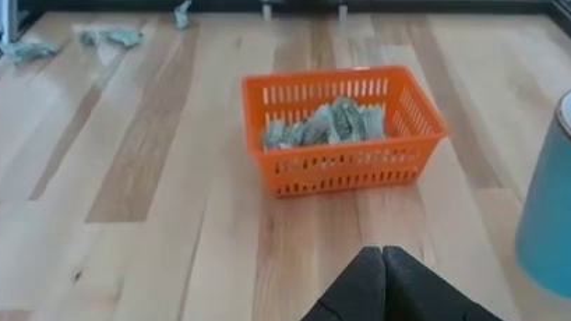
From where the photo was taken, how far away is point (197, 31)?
619mm

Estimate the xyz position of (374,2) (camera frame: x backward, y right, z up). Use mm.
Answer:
(-652, 129, 226)

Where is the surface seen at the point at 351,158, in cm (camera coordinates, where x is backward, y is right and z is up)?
(-34.3, 5.0, 0.1)

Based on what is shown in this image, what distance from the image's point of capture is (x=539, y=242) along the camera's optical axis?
0.278m

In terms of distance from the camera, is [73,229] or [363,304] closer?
[363,304]

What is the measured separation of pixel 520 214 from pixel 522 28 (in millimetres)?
376

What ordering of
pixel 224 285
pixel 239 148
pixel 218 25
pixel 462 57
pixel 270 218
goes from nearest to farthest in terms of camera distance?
pixel 224 285 → pixel 270 218 → pixel 239 148 → pixel 462 57 → pixel 218 25

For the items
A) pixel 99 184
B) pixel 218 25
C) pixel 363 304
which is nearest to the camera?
pixel 363 304

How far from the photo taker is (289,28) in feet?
2.031

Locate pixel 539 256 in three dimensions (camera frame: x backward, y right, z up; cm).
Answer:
(-28.2, 16.9, -6.4)

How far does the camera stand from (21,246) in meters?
0.344

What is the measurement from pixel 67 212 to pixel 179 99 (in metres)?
0.169

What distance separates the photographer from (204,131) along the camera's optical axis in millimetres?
444

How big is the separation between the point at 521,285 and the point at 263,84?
266 mm

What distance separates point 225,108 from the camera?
475mm

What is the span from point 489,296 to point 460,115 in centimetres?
21.8

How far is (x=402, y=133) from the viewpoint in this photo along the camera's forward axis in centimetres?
40.7

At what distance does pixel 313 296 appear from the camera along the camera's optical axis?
11.65 inches

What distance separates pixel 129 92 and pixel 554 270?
0.433 metres

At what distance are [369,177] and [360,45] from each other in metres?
0.271

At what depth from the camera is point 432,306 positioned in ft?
0.230

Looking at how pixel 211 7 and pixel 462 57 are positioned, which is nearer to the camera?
pixel 462 57

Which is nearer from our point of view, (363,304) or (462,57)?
(363,304)
